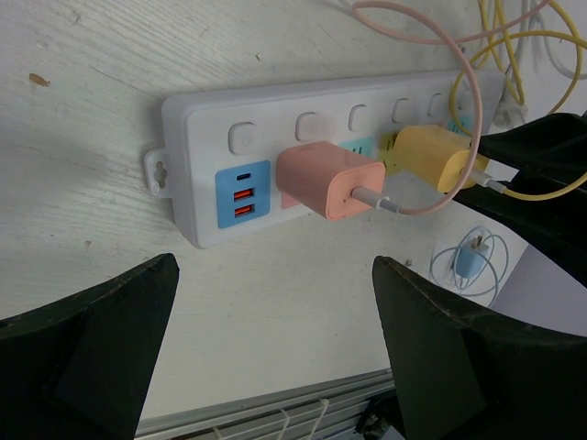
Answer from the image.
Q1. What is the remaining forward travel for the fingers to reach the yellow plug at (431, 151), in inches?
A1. About 3 inches.

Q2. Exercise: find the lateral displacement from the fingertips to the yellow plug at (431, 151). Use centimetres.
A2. 9 centimetres to the right or so.

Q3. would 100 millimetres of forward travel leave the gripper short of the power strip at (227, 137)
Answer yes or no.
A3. no

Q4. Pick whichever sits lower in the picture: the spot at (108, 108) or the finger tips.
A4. The finger tips are lower in the picture.

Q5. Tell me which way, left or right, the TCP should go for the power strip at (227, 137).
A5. Left for the power strip at (227, 137).

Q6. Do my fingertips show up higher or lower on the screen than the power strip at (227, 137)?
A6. The fingertips are lower in the picture.

